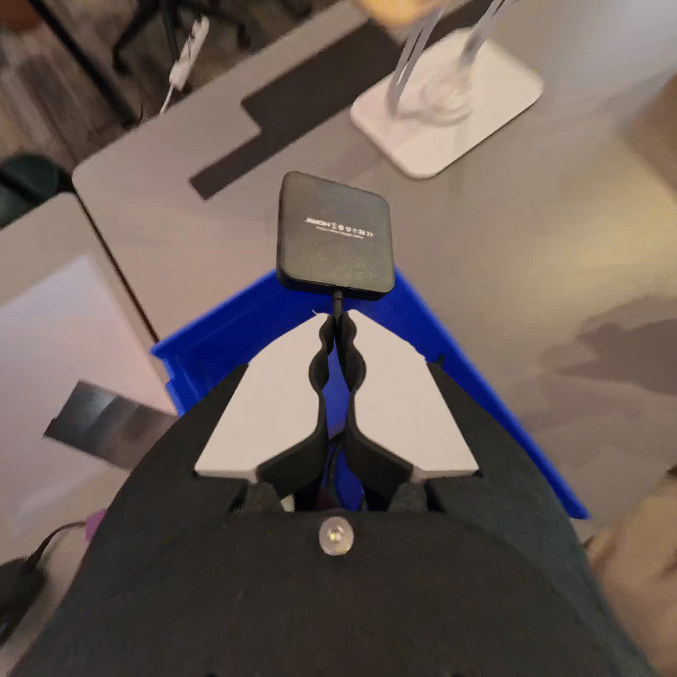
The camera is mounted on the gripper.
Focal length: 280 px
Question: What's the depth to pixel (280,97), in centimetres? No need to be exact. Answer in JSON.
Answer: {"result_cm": 43}

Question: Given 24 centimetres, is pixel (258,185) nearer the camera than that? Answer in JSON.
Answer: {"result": false}

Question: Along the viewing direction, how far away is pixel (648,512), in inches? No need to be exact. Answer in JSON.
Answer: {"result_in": 12}

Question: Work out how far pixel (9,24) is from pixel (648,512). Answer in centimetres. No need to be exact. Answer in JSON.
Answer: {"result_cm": 306}

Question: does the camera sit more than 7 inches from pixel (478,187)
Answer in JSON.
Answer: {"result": true}

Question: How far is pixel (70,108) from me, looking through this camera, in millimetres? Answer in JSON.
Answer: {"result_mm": 1423}

